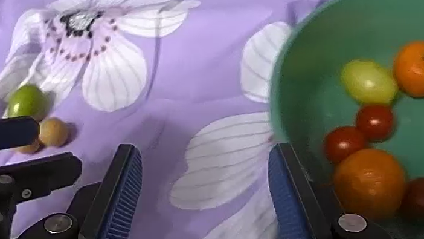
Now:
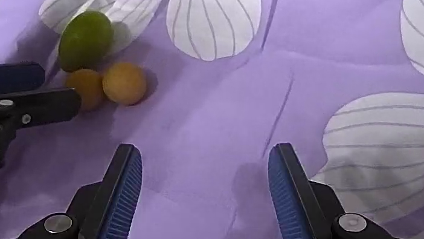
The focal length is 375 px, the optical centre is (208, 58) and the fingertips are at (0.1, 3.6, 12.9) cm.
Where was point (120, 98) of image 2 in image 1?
[52, 143]
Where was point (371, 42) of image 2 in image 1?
[221, 83]
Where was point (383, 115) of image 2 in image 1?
[226, 134]
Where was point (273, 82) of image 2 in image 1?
[153, 122]
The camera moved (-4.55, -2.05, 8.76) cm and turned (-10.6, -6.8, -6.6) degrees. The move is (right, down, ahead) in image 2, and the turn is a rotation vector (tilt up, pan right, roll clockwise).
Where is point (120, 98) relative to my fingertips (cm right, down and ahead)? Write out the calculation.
Same point in image 1: (52, 143)
Lens distortion: too large to triangulate
Depth by eye ~ 20.3 cm
Right of the camera = (x - centre x) * depth / focal length = (120 - 208) * 20.3 / 375 = -4.8 cm
Down from the camera = (y - centre y) * depth / focal length = (98 - 58) * 20.3 / 375 = 2.2 cm
From the fingertips = (right, down, depth) - fingertips = (-4.8, 2.2, 20.3) - (0.1, 3.6, 12.9) = (-4.9, -1.4, 7.4) cm
Between the fingers? no
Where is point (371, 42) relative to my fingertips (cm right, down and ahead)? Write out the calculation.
Same point in image 1: (221, 83)
Lens distortion: too large to triangulate
Depth by eye ~ 18.9 cm
Right of the camera ~ 8.8 cm
Down from the camera ~ -0.9 cm
From the fingertips = (right, down, depth) - fingertips = (8.8, -0.9, 18.9) - (0.1, 3.6, 12.9) = (8.7, -4.5, 6.0) cm
Between the fingers? no
